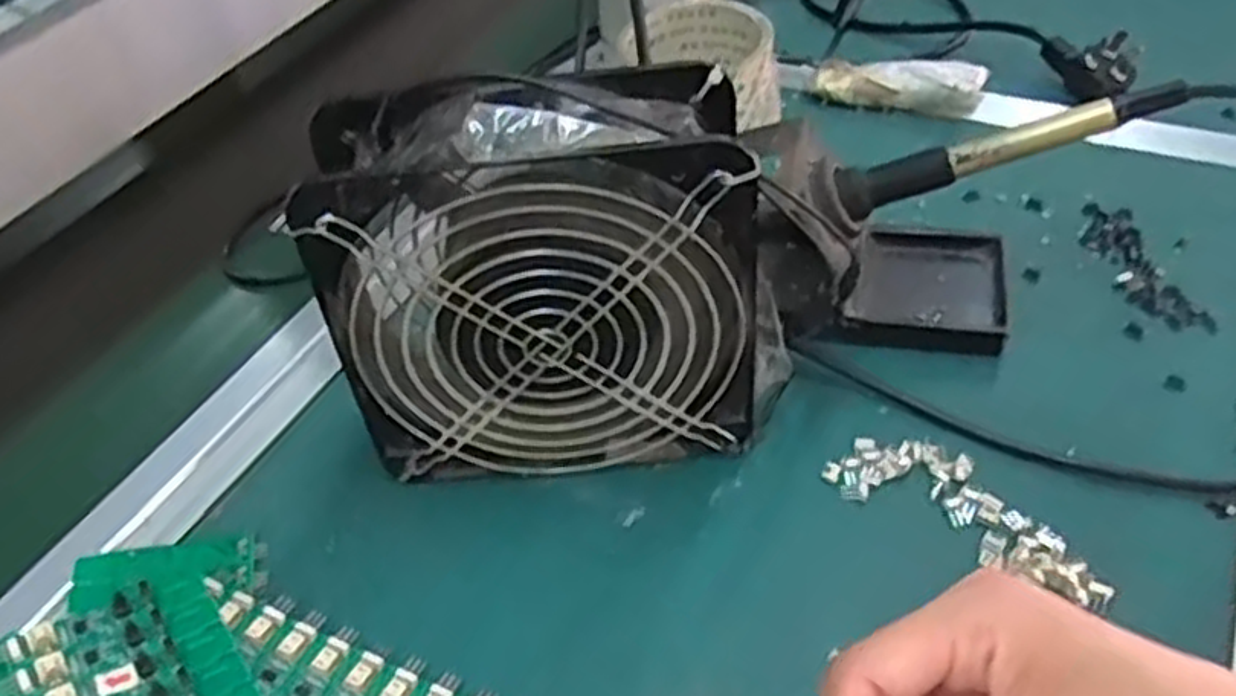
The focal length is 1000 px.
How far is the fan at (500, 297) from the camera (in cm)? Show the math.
Endpoints: (271, 224), (756, 224)
Real size ≈ 17.9 cm
Size in the image = 756 - 271 = 485 px
Depth = focal length * real size / size in the image = 1000 * 17.9 / 485 = 36.9 cm
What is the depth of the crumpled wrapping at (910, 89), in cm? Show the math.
Endpoints: (814, 78), (983, 92)
Real size ≈ 9.7 cm
Size in the image = sqrt((983 - 814)^2 + (92 - 78)^2) = 170 px
Depth = focal length * real size / size in the image = 1000 * 9.7 / 170 = 57.1 cm
